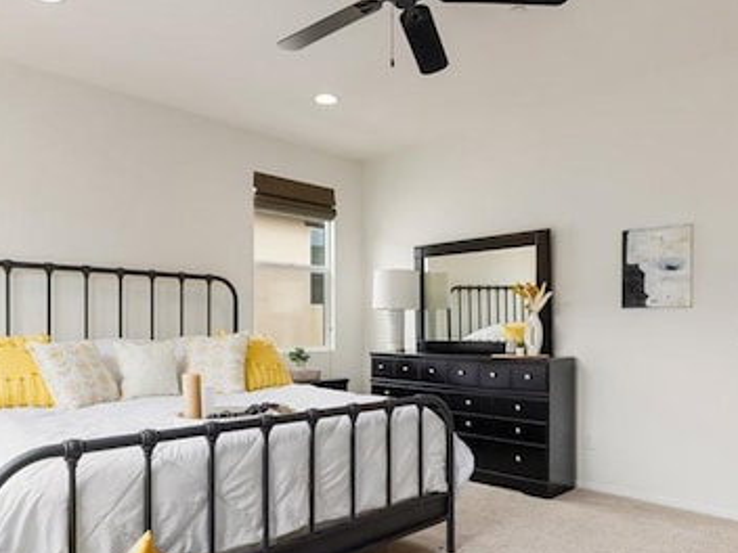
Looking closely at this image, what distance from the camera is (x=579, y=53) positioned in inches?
140

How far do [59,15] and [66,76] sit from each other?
809 millimetres

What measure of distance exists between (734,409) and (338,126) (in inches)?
137

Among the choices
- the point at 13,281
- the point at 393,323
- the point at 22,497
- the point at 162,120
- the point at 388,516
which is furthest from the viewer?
the point at 393,323

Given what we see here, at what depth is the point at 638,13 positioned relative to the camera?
3105 millimetres

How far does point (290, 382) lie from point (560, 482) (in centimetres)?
201

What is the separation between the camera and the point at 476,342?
460cm

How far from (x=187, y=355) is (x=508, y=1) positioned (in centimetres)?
256

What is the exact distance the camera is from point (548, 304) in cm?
425

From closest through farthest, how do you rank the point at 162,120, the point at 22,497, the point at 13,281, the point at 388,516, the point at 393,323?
the point at 22,497 → the point at 388,516 → the point at 13,281 → the point at 162,120 → the point at 393,323

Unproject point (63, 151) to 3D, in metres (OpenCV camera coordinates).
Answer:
(-1.97, -0.78, 3.72)

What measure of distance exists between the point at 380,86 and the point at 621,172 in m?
1.75

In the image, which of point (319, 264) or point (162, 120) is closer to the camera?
point (162, 120)

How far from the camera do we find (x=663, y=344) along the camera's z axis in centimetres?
370

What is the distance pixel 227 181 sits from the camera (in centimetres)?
460

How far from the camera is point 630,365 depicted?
3830 mm

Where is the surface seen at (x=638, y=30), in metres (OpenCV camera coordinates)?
(1.48, -1.33, 3.28)

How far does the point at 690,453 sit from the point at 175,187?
400 cm

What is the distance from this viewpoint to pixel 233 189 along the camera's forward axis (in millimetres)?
4637

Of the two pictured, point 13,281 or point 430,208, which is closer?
point 13,281

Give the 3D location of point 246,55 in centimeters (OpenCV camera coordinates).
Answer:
(-73, -129, 350)

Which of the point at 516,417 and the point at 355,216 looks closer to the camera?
the point at 516,417

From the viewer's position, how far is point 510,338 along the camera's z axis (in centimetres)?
426
